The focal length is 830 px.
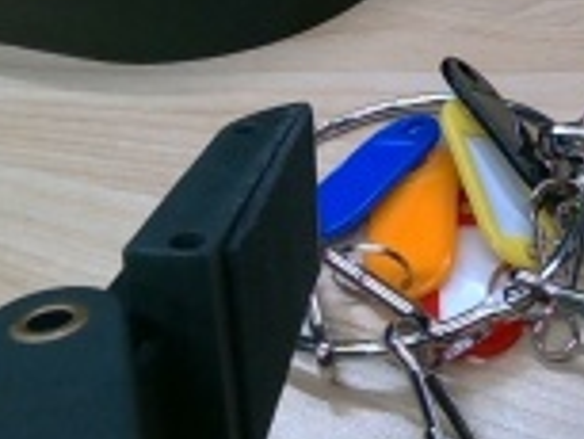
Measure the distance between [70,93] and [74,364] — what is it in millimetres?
207

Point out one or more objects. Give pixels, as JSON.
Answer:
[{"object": "metal ring", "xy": [540, 211]}]

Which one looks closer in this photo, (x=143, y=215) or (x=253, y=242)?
(x=253, y=242)

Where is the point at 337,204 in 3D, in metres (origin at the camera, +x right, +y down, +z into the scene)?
(0.011, -0.004, 0.195)

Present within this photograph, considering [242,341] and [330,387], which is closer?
[242,341]

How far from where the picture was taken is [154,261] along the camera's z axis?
0.242 ft

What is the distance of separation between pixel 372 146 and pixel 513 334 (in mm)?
65

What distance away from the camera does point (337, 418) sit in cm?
16.7

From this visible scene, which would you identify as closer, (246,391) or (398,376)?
(246,391)

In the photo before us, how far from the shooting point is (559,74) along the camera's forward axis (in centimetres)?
22.3

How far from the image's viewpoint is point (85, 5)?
0.26 meters

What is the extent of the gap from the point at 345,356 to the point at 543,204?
0.06m

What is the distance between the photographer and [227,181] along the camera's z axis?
0.277 ft

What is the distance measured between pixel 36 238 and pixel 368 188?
83 millimetres

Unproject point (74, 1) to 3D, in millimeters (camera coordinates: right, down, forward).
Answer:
(-62, -64, 256)

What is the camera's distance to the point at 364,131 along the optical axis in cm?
22.3

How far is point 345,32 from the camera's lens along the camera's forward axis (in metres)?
0.26

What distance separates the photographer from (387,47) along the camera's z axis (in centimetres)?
24.8
